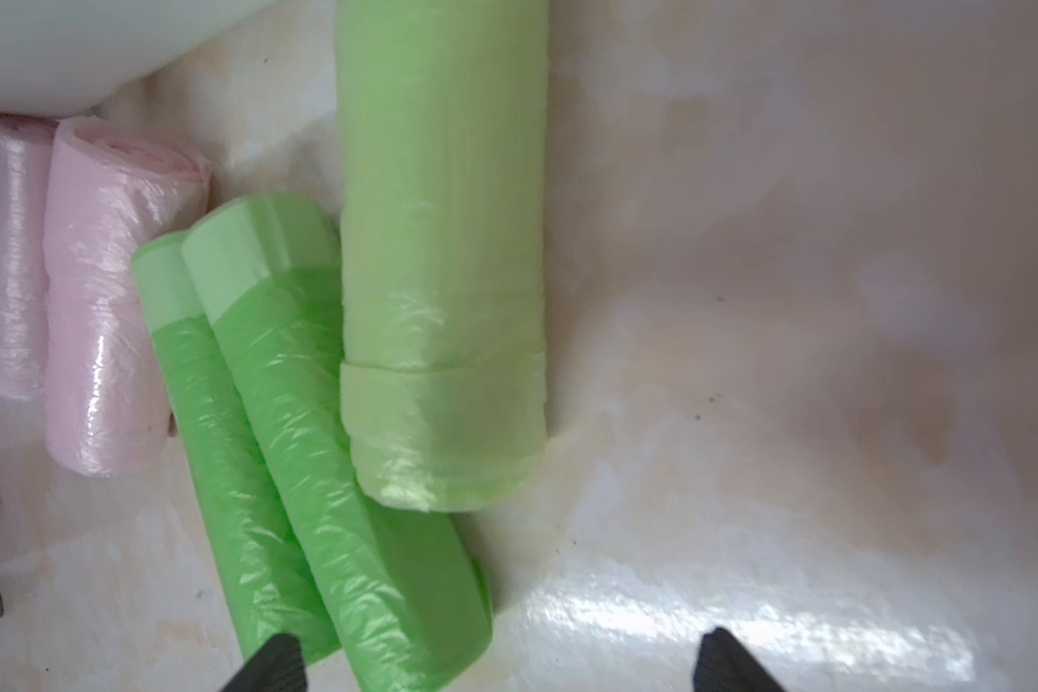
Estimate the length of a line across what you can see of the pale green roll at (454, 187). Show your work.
True size ≈ 4.7 cm
Edges: (345, 187), (542, 187)
Apparent size = 542 - 345 = 197 px
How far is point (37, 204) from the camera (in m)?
0.236
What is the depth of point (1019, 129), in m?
0.102
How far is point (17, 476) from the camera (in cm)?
39.3
